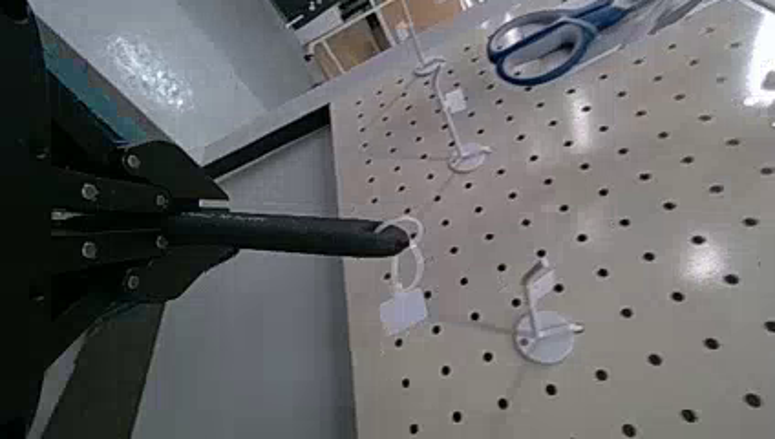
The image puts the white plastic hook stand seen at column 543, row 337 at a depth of 24.3cm.
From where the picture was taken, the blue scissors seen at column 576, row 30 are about 26.1cm away.
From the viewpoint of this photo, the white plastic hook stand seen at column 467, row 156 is 35.7cm away.
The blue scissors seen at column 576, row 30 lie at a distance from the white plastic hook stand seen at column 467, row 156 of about 13.0cm.
